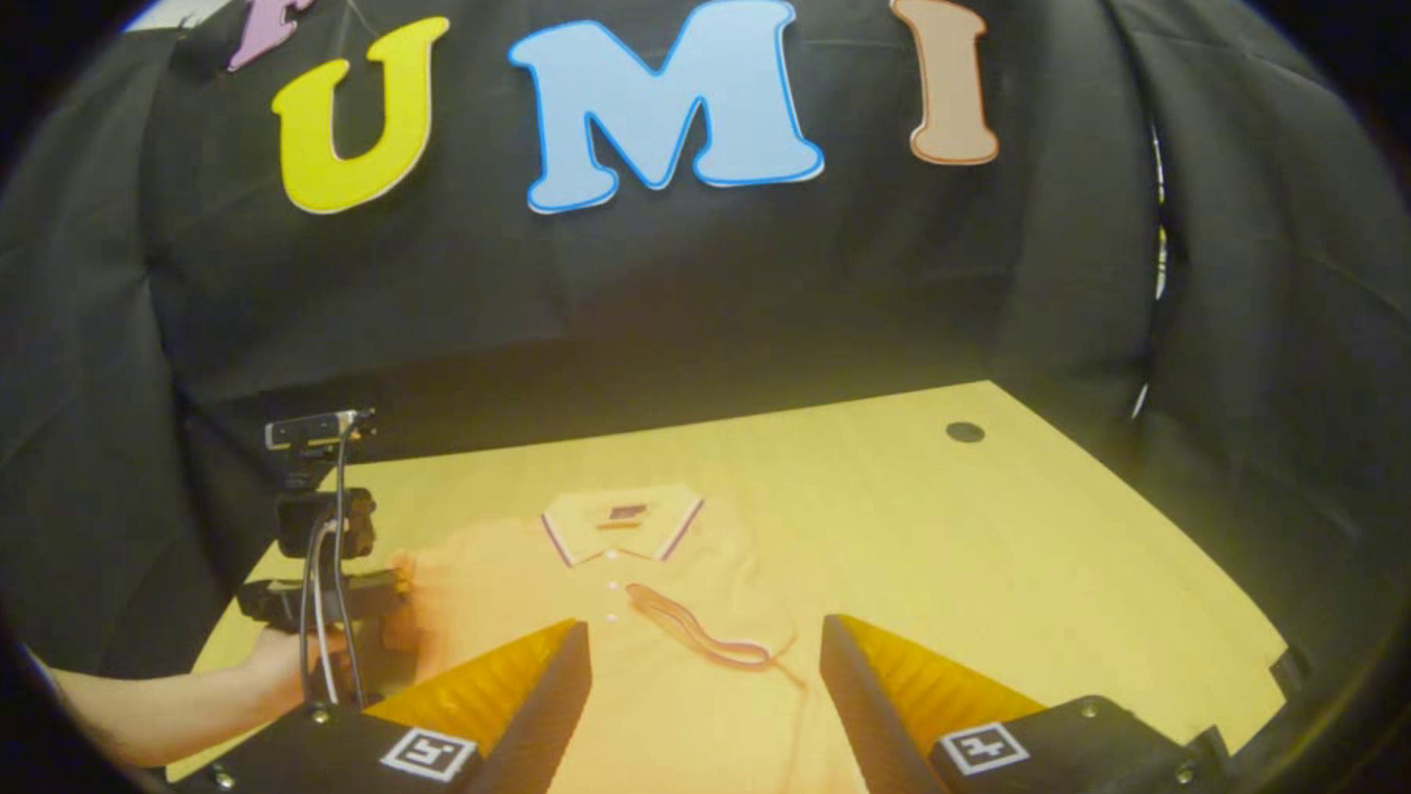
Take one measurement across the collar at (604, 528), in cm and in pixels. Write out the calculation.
Actual span: about 15.6 cm
Edge pixels: (549, 533), (693, 520)
Apparent span = sqrt((693 - 549)^2 + (533 - 520)^2) = 145 px
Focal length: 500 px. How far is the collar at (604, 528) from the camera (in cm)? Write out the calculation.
Distance from the camera = focal length * actual span / apparent span = 500 * 15.6 / 145 = 53.8 cm
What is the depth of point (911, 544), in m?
0.444
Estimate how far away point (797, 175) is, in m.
0.515
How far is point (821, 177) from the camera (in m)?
0.521
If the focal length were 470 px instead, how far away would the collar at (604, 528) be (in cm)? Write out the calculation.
Distance from the camera = focal length * actual span / apparent span = 470 * 15.6 / 145 = 50.6 cm
